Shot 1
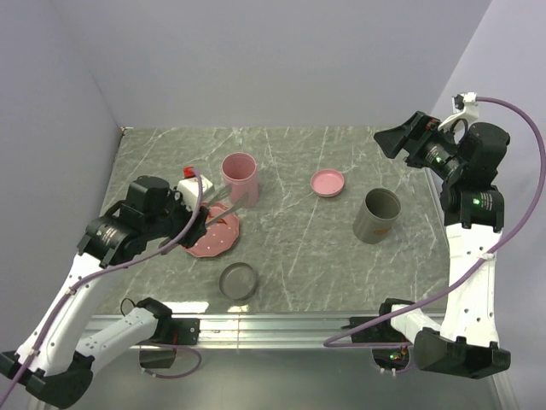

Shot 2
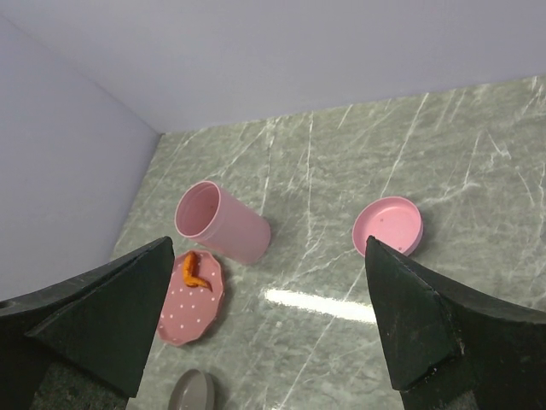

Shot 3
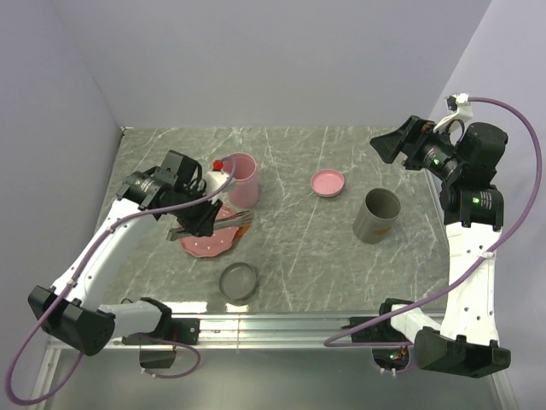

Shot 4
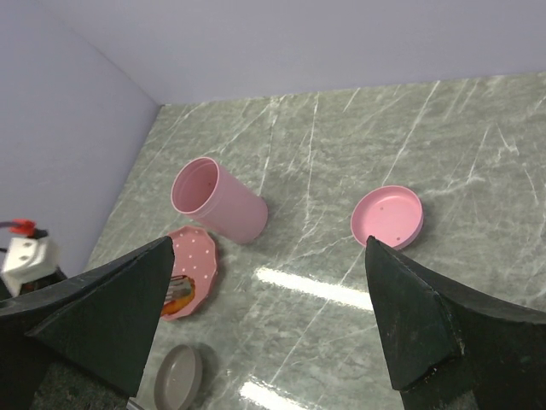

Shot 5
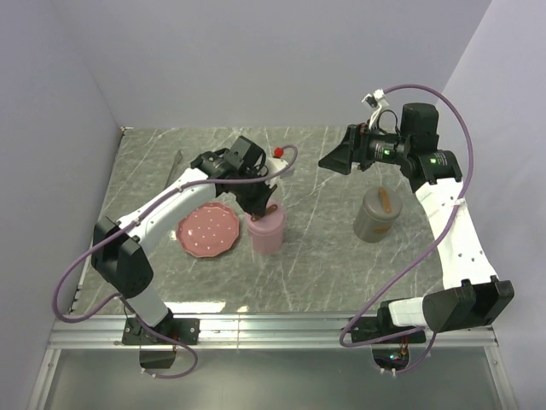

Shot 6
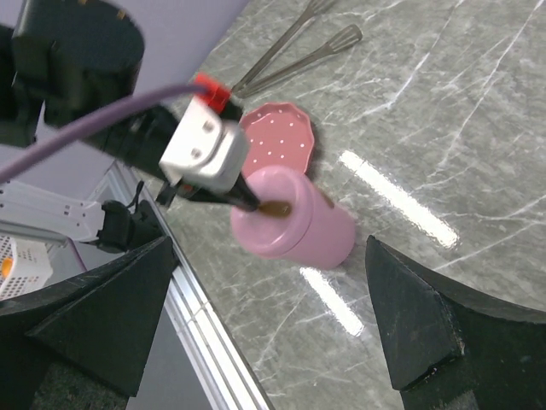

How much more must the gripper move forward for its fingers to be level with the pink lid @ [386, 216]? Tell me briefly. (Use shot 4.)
0.248m forward.

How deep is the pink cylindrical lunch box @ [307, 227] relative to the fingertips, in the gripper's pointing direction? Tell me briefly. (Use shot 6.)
0.134m from the fingertips.

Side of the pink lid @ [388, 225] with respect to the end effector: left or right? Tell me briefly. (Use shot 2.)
Right, as far as I can tell.

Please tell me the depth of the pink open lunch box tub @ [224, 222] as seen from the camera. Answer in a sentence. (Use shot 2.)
It's about 0.559m away.

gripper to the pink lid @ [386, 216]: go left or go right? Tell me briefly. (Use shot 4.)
Right, that's it.

